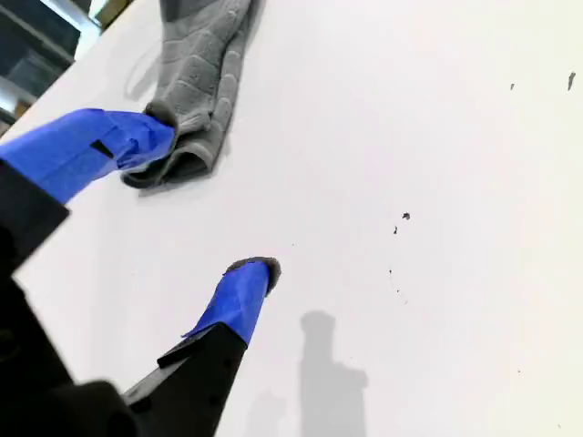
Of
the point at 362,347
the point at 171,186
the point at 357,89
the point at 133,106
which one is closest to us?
the point at 362,347

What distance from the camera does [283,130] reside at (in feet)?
0.823

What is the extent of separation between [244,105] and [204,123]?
1.22 inches

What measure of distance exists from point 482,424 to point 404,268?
0.061 metres

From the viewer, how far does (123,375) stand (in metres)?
0.246

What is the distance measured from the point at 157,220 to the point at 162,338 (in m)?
0.089

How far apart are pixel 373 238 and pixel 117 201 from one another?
9.21 inches

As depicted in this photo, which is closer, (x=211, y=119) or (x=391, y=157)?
(x=391, y=157)

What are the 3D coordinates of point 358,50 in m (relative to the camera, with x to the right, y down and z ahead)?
(0.037, -0.098, 0.242)

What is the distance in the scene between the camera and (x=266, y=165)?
9.75 inches

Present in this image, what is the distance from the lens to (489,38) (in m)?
0.194

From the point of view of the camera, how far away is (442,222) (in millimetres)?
170

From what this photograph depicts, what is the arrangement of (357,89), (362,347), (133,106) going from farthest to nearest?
(133,106) > (357,89) > (362,347)

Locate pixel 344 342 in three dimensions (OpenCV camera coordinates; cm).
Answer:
(2.1, 5.3, 17.5)

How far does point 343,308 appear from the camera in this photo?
0.181m

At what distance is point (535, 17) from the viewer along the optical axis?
7.33 inches

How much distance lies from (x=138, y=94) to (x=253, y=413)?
1.061 feet

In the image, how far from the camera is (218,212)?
257 mm

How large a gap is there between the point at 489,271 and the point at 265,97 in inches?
7.22

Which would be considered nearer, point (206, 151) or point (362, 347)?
point (362, 347)

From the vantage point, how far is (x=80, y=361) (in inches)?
10.86

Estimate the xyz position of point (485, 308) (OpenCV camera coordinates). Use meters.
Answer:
(0.069, 0.032, 0.149)

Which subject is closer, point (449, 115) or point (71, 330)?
point (449, 115)
